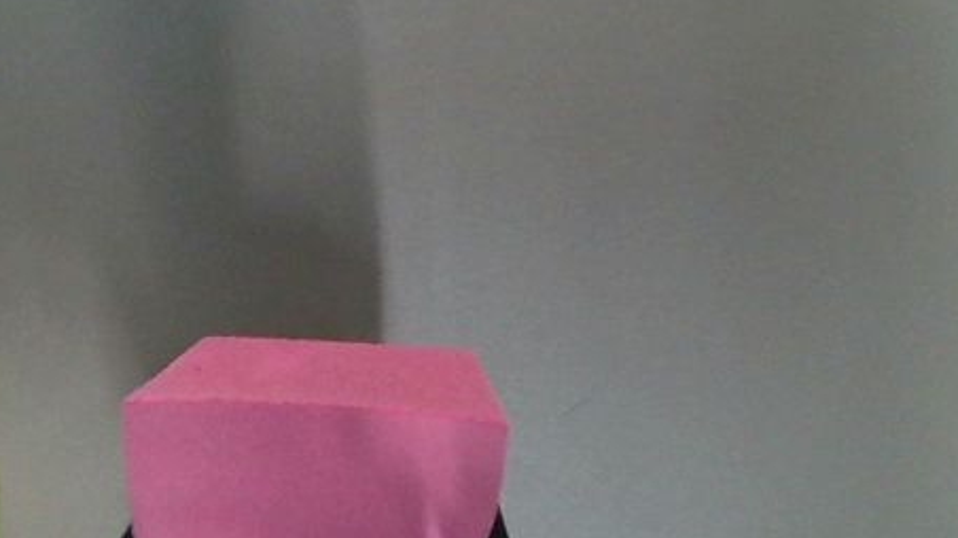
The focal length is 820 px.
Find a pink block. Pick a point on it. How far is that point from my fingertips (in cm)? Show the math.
Where the fingertips would meet: pixel (321, 519), depth ≈ 16.4 cm
Pink block: pixel (316, 481), depth ≈ 12.7 cm
Forward = object depth − fingertip depth = 12.7 − 16.4 = -3.7 cm
Right of the fingertips ≈ 0.2 cm
Down from the fingertips ≈ -1.9 cm
Total distance = √(forward² + right² + down²) = √((-3.7)² + 0.2² + (-1.9)²) = 4.2 cm
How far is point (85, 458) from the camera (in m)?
0.227
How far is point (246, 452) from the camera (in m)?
0.126
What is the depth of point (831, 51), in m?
0.264
